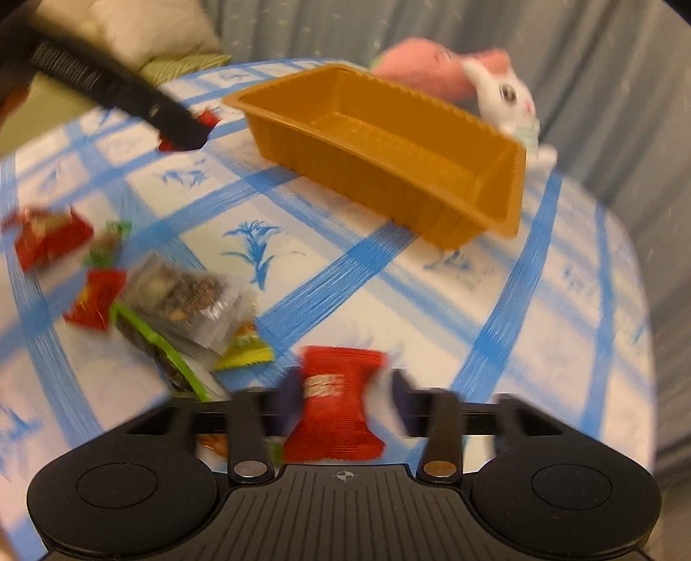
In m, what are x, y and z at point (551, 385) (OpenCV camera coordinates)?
(0.158, 0.066, 0.204)

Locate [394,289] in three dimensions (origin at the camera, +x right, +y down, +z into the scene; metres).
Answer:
(0.035, -0.007, 0.226)

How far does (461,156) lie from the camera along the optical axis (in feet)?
1.143

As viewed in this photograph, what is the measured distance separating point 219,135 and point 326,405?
316 mm

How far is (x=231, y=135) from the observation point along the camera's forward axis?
309 mm

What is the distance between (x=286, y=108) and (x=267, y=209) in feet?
0.489

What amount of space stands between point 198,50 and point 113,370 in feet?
4.004

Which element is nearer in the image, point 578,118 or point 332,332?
point 332,332

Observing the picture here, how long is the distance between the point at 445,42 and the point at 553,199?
477 millimetres

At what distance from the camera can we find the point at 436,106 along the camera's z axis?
32.8 cm

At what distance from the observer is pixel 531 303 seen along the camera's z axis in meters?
0.254

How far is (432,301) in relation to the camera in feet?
0.746

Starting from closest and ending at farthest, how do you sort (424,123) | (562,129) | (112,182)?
(112,182) → (424,123) → (562,129)

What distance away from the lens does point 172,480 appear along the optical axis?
0.159 feet

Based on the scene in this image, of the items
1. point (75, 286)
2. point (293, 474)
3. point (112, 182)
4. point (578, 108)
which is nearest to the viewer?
point (293, 474)

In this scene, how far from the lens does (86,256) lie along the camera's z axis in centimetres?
17.9

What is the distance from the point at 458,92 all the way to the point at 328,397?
512mm

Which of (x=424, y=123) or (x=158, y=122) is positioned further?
(x=424, y=123)

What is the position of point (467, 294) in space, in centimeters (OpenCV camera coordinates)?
(9.6, -0.3, 24.1)

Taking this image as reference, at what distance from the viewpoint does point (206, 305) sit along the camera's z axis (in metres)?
0.149

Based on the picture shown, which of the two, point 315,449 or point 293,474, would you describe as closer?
point 293,474

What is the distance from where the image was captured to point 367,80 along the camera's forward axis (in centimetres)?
34.2

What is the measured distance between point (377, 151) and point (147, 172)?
0.246 m
